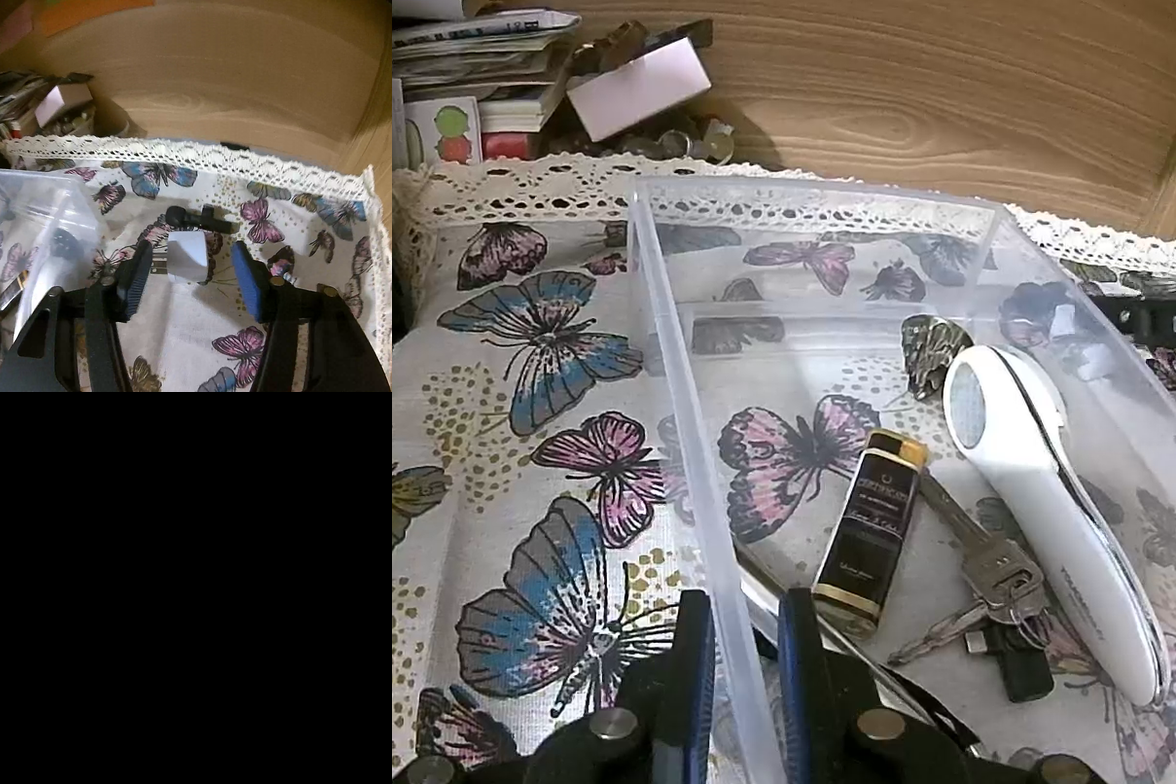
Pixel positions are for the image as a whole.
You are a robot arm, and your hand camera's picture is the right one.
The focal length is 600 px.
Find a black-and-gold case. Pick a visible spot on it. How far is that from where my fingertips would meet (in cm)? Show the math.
Where the fingertips would meet: at (745, 615), depth ≈ 13.1 cm
Black-and-gold case: at (866, 531), depth ≈ 18.0 cm
Ahead = object depth - fingertip depth = 18.0 - 13.1 = 4.9 cm
Right of the fingertips ≈ 3.7 cm
Down from the fingertips ≈ -1.3 cm
Total distance = √(ahead² + right² + down²) = √(4.9² + 3.7² + (-1.3)²) = 6.3 cm
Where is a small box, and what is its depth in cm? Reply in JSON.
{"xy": [632, 83], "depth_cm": 26.6}
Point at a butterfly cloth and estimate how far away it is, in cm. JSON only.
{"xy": [515, 453], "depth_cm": 20.2}
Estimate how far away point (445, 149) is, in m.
0.234
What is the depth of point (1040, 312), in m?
0.216
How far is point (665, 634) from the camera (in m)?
0.166
